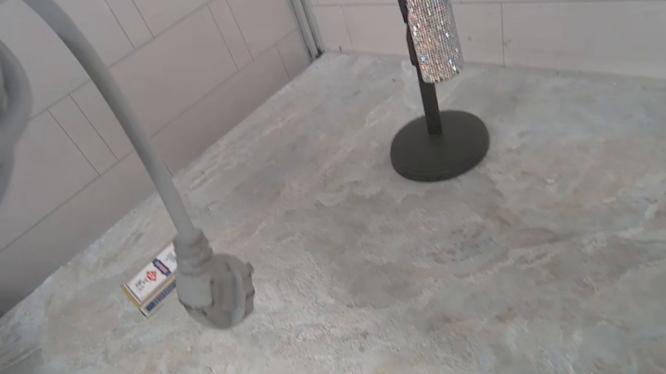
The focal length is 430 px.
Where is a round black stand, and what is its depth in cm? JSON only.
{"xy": [428, 158], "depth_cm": 50.1}
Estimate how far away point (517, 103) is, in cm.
53.1
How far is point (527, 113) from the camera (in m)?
0.52
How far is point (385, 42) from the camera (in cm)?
74.3
